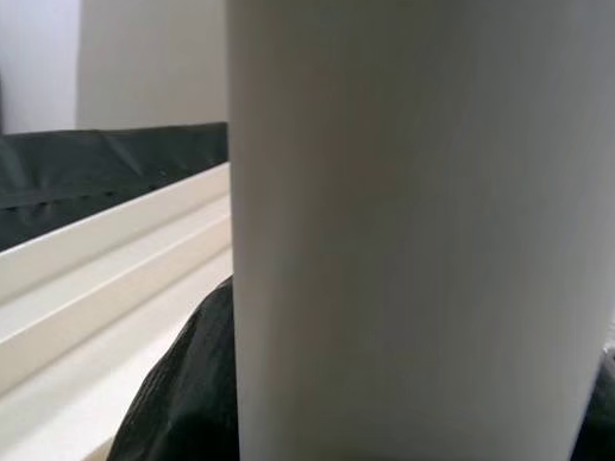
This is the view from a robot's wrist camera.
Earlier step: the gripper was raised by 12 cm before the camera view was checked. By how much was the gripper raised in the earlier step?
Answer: 12 cm
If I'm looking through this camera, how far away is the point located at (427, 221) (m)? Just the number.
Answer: 0.049
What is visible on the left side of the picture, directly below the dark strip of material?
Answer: It is a pale, cream-white surface with long, straight, parallel ridges.
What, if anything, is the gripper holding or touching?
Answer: The photo does not show clearly whether the gripper is holding or touching anything.
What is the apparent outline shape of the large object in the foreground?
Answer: Tall and roughly rectangular
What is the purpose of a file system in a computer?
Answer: A file system organises how data is stored on and retrieved from a storage device.
